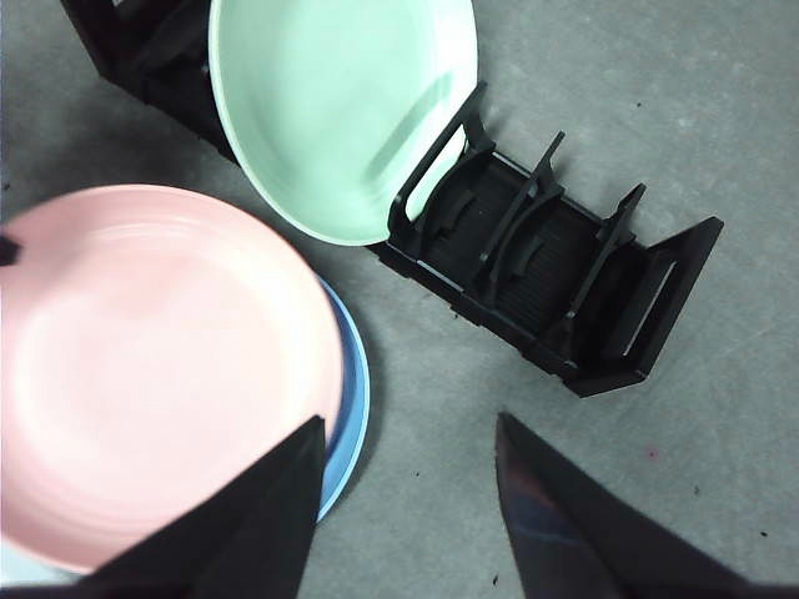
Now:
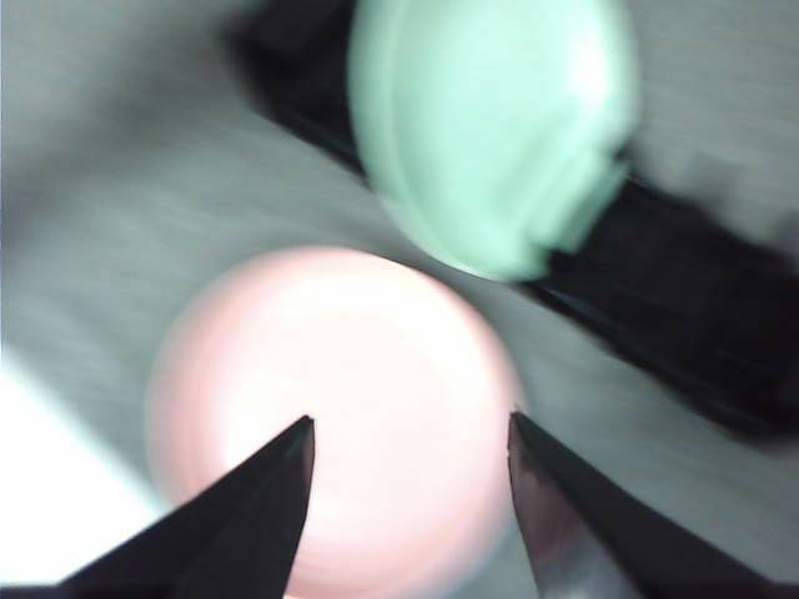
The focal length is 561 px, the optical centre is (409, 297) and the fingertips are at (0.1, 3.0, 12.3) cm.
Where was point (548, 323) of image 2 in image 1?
[399, 289]
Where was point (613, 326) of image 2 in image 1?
[452, 286]
